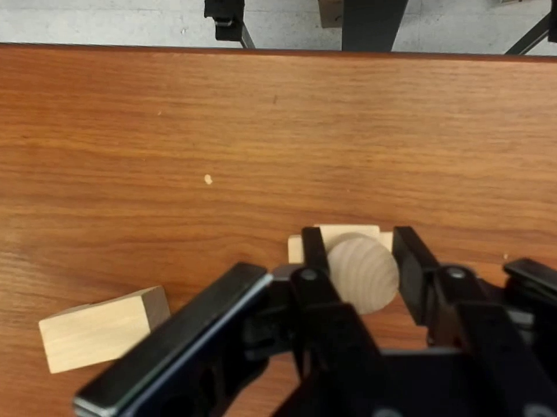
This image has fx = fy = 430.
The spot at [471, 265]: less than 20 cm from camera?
no
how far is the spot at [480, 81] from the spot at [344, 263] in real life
16.1 cm
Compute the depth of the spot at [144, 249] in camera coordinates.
27.3 cm
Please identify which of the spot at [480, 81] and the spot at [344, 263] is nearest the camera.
the spot at [344, 263]
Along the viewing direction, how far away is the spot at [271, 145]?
25.9 cm
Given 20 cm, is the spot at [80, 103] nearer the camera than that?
no
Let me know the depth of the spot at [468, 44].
95.6 cm
